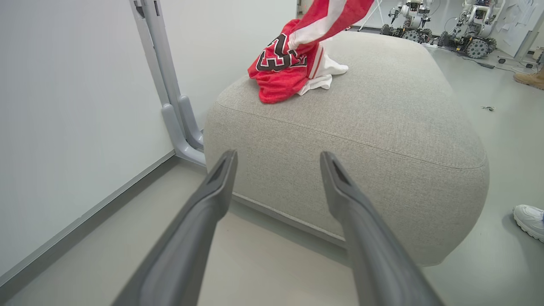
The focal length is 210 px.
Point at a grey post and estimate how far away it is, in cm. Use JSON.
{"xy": [169, 93], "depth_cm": 63.5}
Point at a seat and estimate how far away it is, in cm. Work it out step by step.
Position in the image: (374, 123)
Endpoints: (216, 100), (489, 173)
Size in the image = √((489 − 216)² + (173 − 100)²) = 283 px
True size ≈ 50.5 cm
Distance = focal length × true size / size in the image = 210 × 50.5 / 283 = 37.5 cm
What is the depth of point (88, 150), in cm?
46.7
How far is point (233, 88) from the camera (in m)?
0.469
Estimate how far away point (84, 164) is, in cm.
46.5
